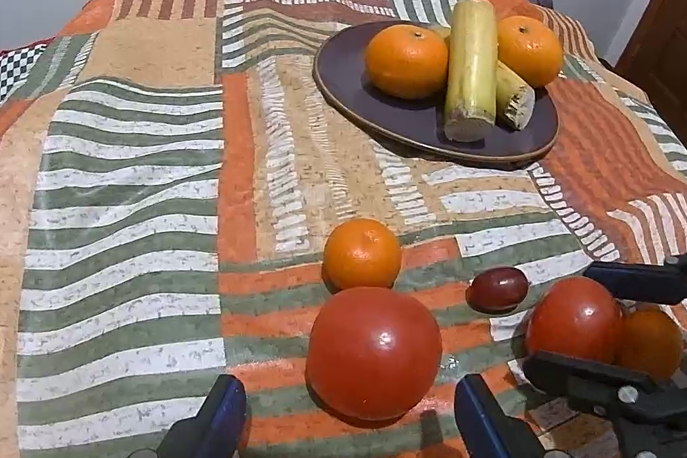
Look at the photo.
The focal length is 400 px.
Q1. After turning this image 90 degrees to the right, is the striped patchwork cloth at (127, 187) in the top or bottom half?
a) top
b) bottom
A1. a

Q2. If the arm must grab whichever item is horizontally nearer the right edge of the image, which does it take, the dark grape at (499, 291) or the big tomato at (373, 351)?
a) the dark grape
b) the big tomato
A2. a

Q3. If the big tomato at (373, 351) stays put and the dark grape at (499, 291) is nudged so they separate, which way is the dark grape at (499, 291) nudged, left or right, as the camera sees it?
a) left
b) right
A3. b

